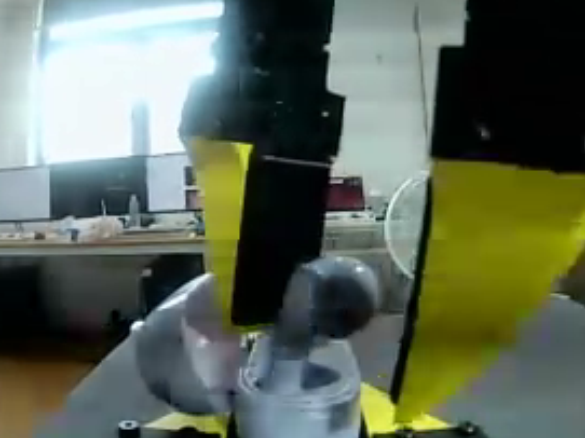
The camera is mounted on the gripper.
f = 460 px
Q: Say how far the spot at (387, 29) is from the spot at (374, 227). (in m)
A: 1.398
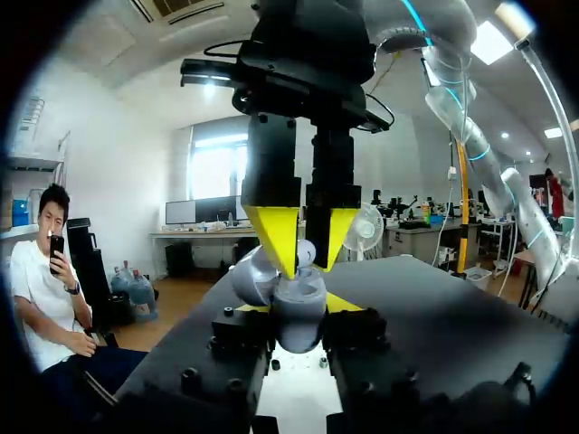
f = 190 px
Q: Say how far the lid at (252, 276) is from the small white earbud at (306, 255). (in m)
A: 0.031
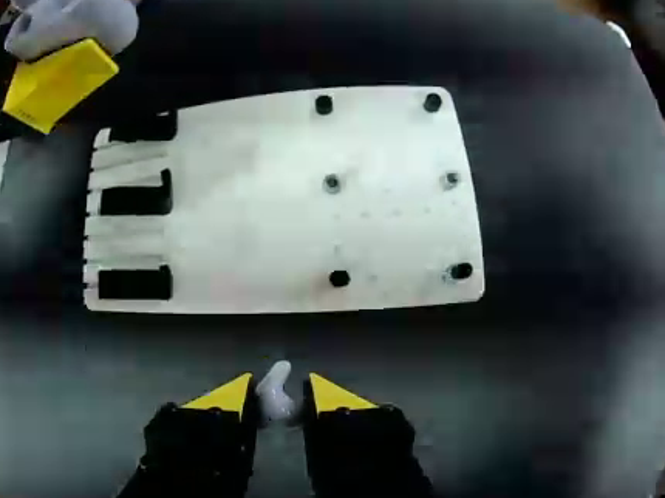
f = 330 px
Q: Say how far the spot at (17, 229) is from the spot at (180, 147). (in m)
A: 0.208
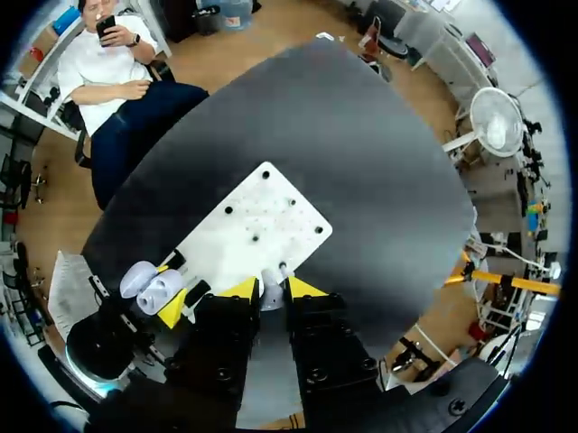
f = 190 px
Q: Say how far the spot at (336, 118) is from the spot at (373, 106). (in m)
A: 0.107
